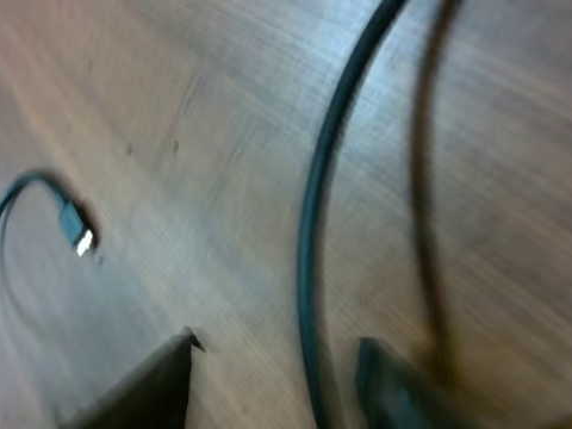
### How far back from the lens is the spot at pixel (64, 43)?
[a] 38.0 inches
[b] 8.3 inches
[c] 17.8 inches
b

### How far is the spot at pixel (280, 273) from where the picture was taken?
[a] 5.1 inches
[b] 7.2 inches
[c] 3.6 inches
a

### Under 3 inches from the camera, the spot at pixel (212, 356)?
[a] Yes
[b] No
b

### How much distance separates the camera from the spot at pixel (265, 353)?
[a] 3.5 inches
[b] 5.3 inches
b

